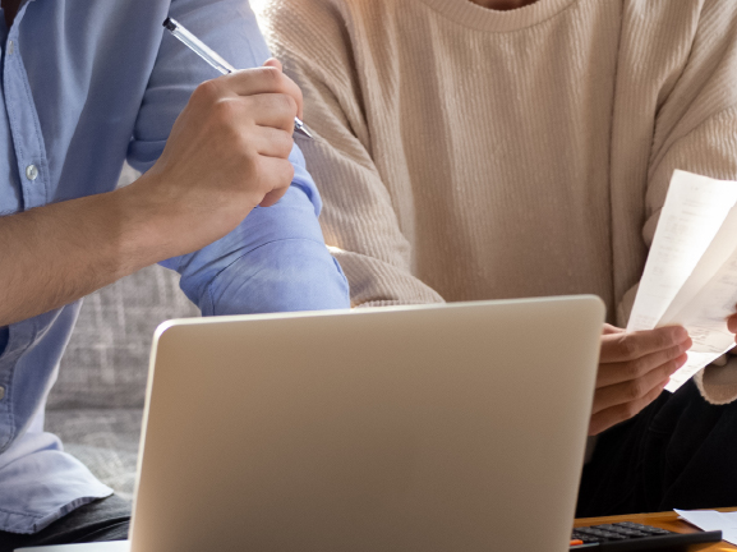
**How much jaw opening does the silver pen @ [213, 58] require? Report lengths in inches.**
0.4

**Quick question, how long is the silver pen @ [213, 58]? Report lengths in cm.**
13.5

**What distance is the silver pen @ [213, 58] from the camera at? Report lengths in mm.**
1487

